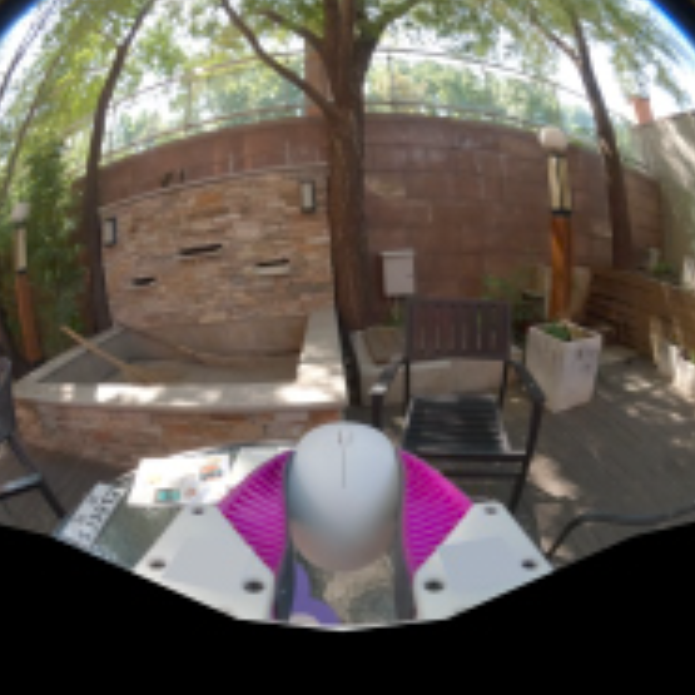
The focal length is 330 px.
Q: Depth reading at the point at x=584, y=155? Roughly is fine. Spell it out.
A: ten feet
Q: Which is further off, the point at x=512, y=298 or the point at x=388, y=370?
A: the point at x=512, y=298
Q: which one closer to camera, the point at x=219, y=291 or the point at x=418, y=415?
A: the point at x=418, y=415
